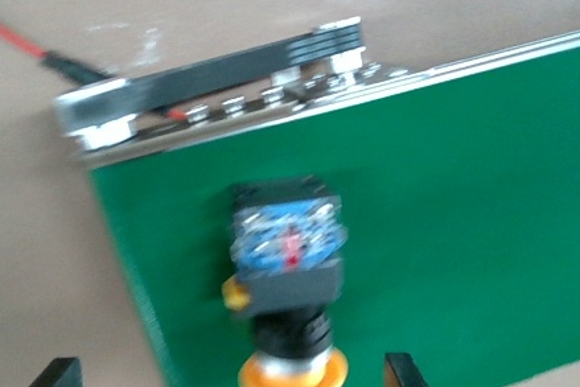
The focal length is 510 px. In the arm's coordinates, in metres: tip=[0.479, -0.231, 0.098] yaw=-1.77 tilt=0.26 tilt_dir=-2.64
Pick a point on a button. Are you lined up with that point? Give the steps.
Button: at (288, 299)
Where the gripper would land: (224, 303)
Error right in the picture ≈ 0.021 m
Error up in the picture ≈ 0.012 m
Picture right, in the arm's axes = (cos(yaw), sin(yaw)) = (cos(-1.77), sin(-1.77)) = (-0.198, -0.980)
Picture up, in the arm's axes = (-sin(yaw), cos(yaw)) = (0.980, -0.198)
Move = error right × picture right + error up × picture up = 0.021 × (-0.198, -0.980) + 0.012 × (0.980, -0.198) = (0.008, -0.023) m
Target = tip + move = (0.479, -0.231) + (0.008, -0.023) = (0.487, -0.254) m
Length of the move = √(0.008² + (-0.023)²) = 0.024 m
Lined up (within 0.02 m)? 0.024 ≥ 0.02, so no
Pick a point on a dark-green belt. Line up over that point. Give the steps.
Dark-green belt: at (502, 193)
Where the gripper would land: (224, 303)
Error right in the picture ≈ 0.115 m
Error up in the picture ≈ 0.036 m
Picture right, in the arm's axes = (cos(yaw), sin(yaw)) = (cos(-1.77), sin(-1.77)) = (-0.198, -0.980)
Picture up, in the arm's axes = (-sin(yaw), cos(yaw)) = (0.980, -0.198)
Move = error right × picture right + error up × picture up = 0.115 × (-0.198, -0.980) + 0.036 × (0.980, -0.198) = (0.013, -0.120) m
Target = tip + move = (0.479, -0.231) + (0.013, -0.120) = (0.492, -0.351) m
Length of the move = √(0.013² + (-0.120)²) = 0.121 m
Already lined up (within 0.02 m)? 0.121 ≥ 0.02, so no
